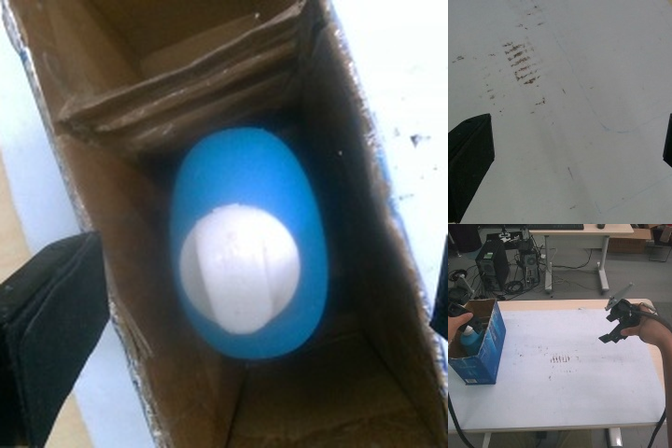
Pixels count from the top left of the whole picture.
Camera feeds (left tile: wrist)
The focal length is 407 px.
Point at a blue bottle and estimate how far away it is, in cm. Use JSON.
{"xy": [251, 243], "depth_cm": 10.4}
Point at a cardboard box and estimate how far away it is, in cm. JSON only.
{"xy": [114, 176], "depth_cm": 17.7}
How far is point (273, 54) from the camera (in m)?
0.164
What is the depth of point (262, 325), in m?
0.100
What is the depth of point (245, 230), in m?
0.105
